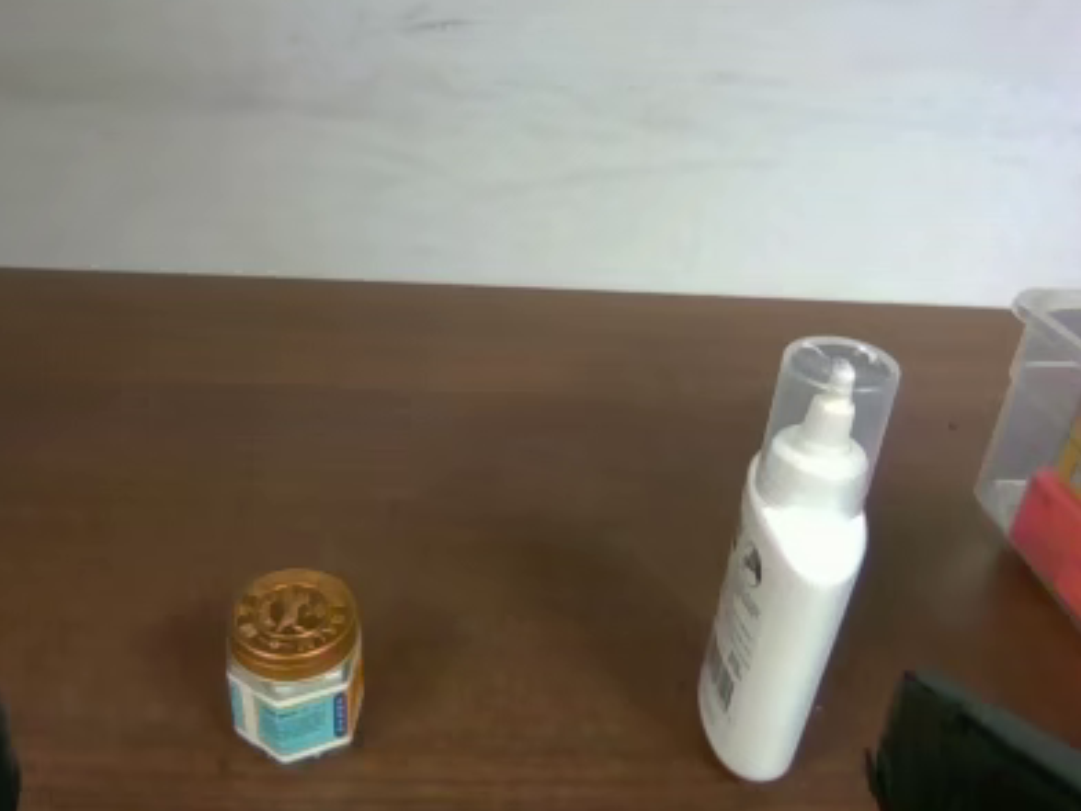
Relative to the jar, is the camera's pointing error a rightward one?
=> Yes
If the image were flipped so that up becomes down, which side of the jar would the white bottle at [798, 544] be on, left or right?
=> Right
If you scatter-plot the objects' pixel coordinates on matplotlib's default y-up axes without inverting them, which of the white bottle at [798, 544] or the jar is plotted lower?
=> The white bottle
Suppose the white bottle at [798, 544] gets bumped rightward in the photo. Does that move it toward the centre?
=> No
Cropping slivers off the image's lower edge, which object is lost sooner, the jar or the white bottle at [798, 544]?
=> The jar
